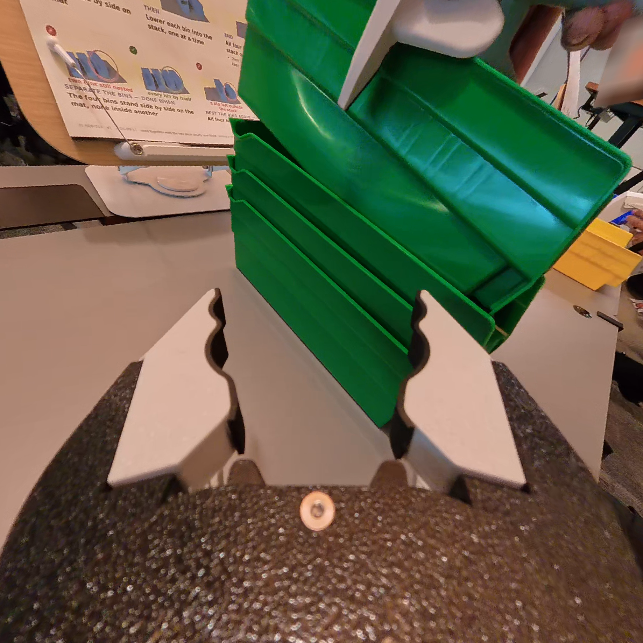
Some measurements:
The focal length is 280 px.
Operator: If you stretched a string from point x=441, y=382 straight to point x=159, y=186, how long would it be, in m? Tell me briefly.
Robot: The distance from point x=441, y=382 to point x=159, y=186 is 0.52m.
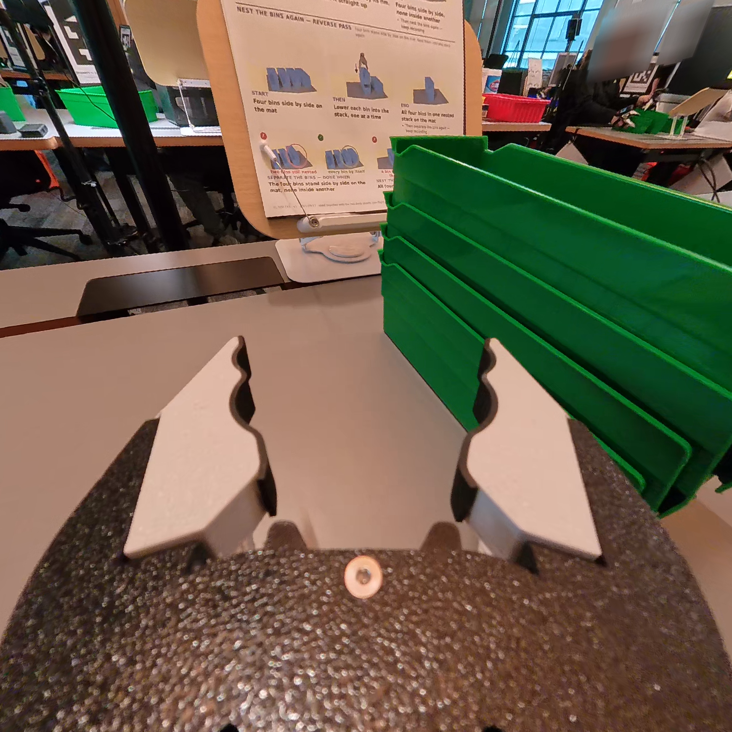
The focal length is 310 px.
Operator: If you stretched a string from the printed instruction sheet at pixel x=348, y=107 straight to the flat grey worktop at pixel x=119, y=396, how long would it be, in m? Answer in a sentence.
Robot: The distance from the printed instruction sheet at pixel x=348, y=107 to the flat grey worktop at pixel x=119, y=396 is 0.40m.
